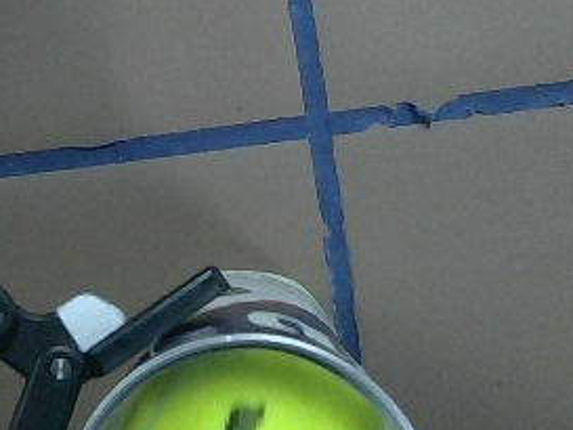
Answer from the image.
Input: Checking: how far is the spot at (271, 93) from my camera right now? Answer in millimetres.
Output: 414
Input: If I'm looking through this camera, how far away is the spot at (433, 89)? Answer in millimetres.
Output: 414
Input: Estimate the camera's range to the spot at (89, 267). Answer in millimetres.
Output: 413
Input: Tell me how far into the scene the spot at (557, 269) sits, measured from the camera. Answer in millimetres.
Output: 412
